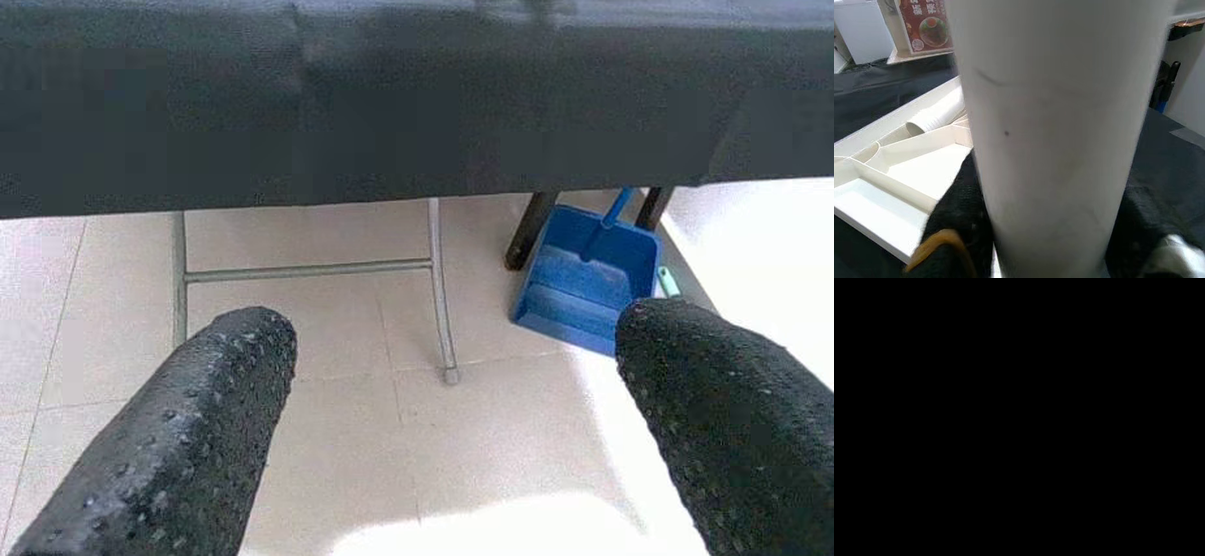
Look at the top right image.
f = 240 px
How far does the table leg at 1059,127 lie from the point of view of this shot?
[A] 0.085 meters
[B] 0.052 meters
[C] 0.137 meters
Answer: [B] 0.052 meters
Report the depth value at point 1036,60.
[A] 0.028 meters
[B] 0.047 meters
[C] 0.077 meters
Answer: [B] 0.047 meters
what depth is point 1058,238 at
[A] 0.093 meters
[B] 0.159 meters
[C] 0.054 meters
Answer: [C] 0.054 meters
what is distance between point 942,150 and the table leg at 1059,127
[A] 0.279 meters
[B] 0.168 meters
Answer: [A] 0.279 meters
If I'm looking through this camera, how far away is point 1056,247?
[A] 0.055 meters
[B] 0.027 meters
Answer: [A] 0.055 meters
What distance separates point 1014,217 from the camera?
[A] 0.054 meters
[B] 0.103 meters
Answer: [A] 0.054 meters
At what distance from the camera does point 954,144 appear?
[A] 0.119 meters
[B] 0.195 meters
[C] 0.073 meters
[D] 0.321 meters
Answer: [D] 0.321 meters
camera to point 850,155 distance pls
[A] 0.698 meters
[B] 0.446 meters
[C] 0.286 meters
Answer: [C] 0.286 meters
